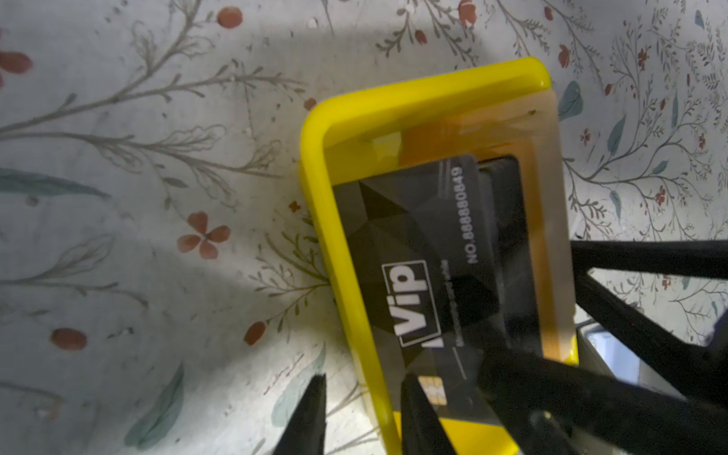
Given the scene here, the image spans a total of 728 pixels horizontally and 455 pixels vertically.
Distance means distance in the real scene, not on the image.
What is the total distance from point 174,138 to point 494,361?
109 mm

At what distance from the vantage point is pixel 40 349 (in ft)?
0.27

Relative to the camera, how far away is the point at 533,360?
0.246ft

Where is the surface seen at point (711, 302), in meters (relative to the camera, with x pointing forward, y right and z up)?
(0.340, 0.384, -0.076)

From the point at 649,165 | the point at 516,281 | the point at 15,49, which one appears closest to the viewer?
the point at 15,49

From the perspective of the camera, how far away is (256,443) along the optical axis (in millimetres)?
113

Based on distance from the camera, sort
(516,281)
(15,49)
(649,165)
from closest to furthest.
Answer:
(15,49) < (516,281) < (649,165)

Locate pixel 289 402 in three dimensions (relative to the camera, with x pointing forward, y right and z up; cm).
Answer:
(11.7, -2.9, -6.2)

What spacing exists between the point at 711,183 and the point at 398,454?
1.358 feet

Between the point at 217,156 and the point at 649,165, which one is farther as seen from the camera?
the point at 649,165

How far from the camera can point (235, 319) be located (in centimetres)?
10.4

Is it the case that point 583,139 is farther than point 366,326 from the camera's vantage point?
Yes

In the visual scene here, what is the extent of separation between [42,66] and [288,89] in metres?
0.06

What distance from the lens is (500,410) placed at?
0.271 ft

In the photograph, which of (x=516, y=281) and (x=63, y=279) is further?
(x=516, y=281)

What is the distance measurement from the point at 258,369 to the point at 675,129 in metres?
0.35

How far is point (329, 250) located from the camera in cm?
7.6

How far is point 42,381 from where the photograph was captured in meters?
0.08

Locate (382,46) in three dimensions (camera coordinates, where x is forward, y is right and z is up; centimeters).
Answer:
(12.0, 0.7, 6.8)

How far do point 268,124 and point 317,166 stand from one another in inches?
1.70

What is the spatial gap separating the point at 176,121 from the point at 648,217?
0.33m

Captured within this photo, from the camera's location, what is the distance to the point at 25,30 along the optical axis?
7.3 cm

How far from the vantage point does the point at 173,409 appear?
0.10 m
